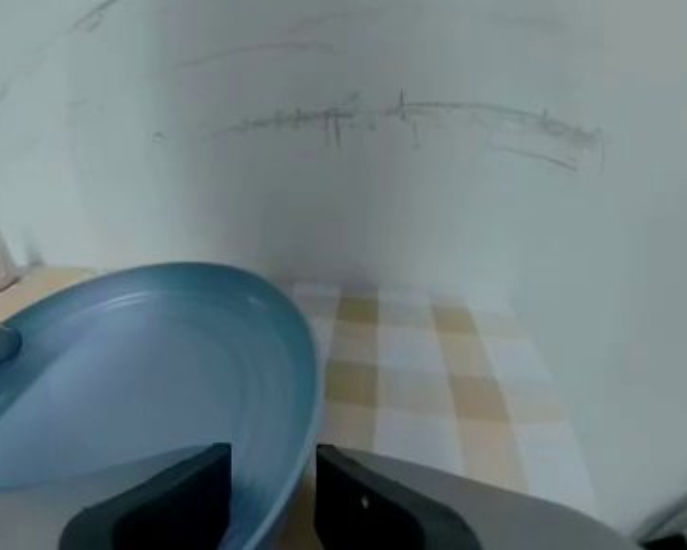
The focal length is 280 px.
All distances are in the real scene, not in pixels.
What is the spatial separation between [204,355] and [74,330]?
11.7 cm

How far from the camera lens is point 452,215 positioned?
0.216 m

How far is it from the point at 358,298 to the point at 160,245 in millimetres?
210

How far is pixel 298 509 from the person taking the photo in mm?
91

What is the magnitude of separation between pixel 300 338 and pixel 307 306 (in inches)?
3.21

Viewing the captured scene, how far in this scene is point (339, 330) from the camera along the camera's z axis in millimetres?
192

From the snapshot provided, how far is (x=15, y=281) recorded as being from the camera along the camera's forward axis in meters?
0.246

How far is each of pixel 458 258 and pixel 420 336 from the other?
7.5 centimetres

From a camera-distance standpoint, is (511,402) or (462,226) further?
(462,226)

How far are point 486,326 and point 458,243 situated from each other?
0.065 meters

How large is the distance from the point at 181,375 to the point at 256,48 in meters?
0.236

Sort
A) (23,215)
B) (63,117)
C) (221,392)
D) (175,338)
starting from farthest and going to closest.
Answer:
(23,215) > (63,117) > (175,338) > (221,392)

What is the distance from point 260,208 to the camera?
232 mm

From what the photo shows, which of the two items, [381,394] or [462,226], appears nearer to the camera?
[381,394]

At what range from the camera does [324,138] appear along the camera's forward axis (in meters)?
0.205

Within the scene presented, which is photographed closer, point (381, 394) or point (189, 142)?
point (381, 394)

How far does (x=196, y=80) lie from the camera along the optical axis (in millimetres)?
191

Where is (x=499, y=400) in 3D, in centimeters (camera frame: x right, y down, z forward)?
(8.8, 6.4, 14.4)

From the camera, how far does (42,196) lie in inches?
9.85

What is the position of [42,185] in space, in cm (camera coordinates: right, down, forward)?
(-38.9, -13.9, 24.3)

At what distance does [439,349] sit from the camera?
180 millimetres

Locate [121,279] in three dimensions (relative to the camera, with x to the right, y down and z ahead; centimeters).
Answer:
(-16.6, 0.0, 17.3)

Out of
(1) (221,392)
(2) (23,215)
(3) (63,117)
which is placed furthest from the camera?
(2) (23,215)
